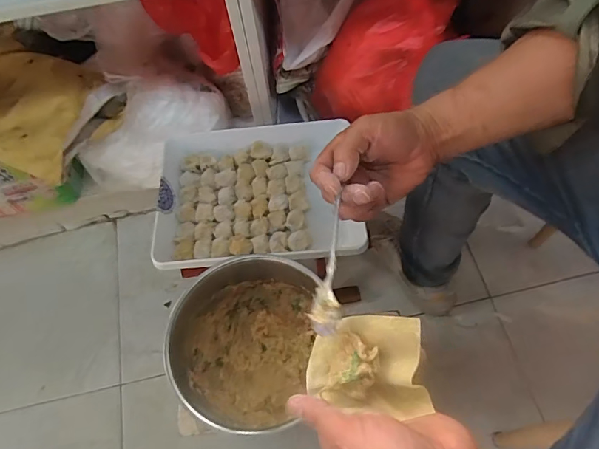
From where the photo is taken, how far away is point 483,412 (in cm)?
84.7

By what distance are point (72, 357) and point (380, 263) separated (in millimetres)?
679

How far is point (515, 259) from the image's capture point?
956mm

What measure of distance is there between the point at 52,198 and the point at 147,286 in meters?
0.27

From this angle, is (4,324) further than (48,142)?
Yes

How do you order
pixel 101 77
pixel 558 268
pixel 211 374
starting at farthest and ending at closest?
pixel 558 268, pixel 101 77, pixel 211 374

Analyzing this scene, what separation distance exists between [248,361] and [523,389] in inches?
24.88

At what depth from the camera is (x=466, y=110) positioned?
40.0cm

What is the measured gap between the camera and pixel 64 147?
30.87 inches

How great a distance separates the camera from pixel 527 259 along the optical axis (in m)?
0.95

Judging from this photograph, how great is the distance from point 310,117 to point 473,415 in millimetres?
682

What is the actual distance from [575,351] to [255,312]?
2.330 ft

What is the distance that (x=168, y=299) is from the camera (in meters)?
0.95

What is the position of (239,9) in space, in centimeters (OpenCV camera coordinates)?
(-8.6, -31.2, 63.3)

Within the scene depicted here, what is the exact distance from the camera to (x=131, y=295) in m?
0.94

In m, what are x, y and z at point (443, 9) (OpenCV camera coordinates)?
(0.234, -0.350, 0.711)

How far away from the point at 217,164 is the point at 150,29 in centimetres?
40.5

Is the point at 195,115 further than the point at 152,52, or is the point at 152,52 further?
the point at 152,52

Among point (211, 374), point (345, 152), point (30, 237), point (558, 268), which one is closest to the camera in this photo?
point (345, 152)

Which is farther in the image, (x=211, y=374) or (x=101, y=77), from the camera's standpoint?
(x=101, y=77)

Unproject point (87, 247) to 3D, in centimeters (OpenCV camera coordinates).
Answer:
(-50.3, 5.5, 103.6)

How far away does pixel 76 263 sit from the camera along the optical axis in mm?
1020

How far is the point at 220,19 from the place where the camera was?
73.3cm
